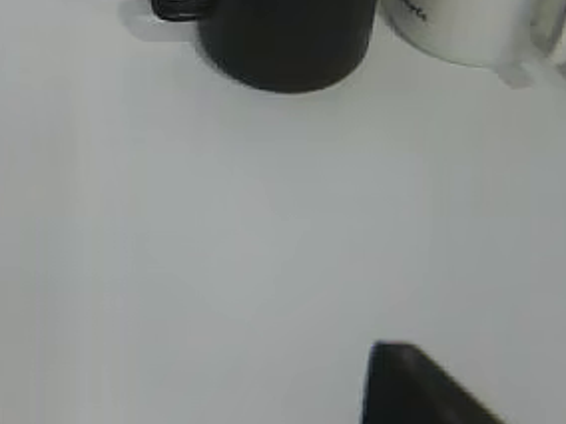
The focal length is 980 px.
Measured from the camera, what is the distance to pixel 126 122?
462 millimetres

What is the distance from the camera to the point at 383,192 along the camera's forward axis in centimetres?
45.5

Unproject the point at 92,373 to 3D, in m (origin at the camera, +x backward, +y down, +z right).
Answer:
(-0.372, 0.062, -0.072)

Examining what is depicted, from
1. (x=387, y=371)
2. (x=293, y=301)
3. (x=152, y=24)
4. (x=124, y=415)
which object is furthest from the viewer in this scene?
(x=152, y=24)

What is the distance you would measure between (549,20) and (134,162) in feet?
0.687

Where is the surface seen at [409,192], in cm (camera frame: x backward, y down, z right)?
(-45.7, -0.9, 5.7)

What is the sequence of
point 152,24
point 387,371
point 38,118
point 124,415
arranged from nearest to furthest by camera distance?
point 387,371, point 124,415, point 38,118, point 152,24

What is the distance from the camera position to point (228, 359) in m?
0.385

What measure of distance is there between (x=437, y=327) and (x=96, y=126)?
0.178 metres

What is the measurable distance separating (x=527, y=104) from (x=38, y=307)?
0.871ft

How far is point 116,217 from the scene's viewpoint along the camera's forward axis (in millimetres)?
422

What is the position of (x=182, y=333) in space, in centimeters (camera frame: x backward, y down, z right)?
(-39.0, 4.8, -4.0)

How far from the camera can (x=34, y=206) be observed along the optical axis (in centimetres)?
42.0

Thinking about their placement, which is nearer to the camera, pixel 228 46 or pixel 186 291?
pixel 186 291

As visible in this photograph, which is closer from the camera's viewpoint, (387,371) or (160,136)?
(387,371)

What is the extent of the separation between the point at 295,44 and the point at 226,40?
3.5cm

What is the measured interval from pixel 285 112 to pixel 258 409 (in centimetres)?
16.4

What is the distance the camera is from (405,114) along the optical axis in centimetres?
49.3

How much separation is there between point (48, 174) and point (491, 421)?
0.356 metres

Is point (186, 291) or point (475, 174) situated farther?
point (475, 174)

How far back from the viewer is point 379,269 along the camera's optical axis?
0.425 m

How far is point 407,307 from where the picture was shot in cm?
41.5

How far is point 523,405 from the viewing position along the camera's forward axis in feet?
1.288
